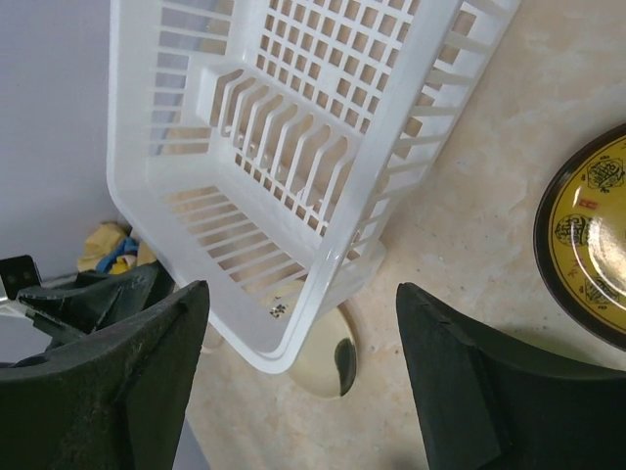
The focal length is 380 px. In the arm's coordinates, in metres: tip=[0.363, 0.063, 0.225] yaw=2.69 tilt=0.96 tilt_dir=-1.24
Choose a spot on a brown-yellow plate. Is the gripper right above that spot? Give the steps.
Brown-yellow plate: at (591, 235)
Going straight down, the gripper lands at: (497, 218)
Offset right in the image ≈ 0.061 m
Offset up in the image ≈ -0.002 m
Image right, in the arm's axes = (cos(yaw), sin(yaw)) = (cos(2.69), sin(2.69)) = (-0.900, 0.436)
Image up, in the arm's axes = (-sin(yaw), cos(yaw)) = (-0.436, -0.900)
Move = offset right · image right + offset up · image up = 0.061 · (-0.900, 0.436) + (-0.002) · (-0.436, -0.900) = (-0.054, 0.028) m
Goal = tip + move = (0.363, 0.063) + (-0.054, 0.028) = (0.309, 0.091) m
Distance to move = √((-0.054)² + 0.028²) = 0.061 m
Lined up (within 0.02 m)? 0.061 ≥ 0.02, so no
